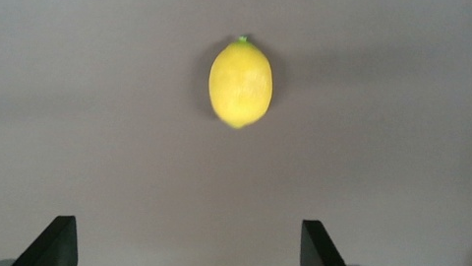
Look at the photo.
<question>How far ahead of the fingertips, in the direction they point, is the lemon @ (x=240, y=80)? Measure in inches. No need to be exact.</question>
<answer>About 8 inches</answer>
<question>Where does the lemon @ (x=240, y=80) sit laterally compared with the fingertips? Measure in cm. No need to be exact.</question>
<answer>Right 4 centimeters</answer>
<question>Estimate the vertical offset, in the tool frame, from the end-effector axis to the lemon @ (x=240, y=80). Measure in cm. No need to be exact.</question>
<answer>Up 6 centimeters</answer>
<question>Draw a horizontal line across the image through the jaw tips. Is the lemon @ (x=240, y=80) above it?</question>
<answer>Yes</answer>
